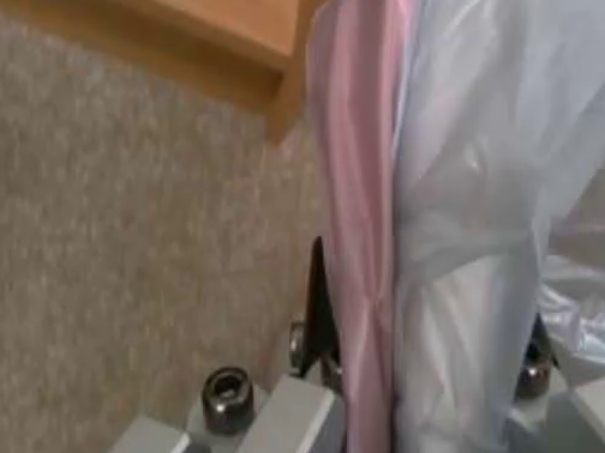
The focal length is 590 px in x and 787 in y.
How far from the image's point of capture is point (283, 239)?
42.3cm

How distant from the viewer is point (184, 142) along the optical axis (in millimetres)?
422

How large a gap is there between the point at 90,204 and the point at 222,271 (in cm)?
9.0

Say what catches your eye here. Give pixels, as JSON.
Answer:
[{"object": "pink edge band", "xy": [359, 171]}, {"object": "film", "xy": [492, 137]}]

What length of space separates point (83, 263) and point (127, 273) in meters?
0.027

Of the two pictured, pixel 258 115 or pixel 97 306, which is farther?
pixel 258 115

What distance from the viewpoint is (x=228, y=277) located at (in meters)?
0.402

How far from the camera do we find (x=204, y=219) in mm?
410

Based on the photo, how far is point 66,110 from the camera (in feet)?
1.318

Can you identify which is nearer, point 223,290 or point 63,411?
point 63,411

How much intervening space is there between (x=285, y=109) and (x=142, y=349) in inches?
6.15

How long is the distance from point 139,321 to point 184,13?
153 millimetres

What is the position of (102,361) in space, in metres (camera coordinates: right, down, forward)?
(-0.118, 0.060, 0.359)

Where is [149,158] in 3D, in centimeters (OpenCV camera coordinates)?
(-10.4, -3.5, 41.0)

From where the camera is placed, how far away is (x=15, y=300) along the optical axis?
0.355 meters

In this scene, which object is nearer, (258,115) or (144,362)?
(144,362)

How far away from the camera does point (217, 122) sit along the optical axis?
43.6cm

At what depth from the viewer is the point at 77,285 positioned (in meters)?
0.368
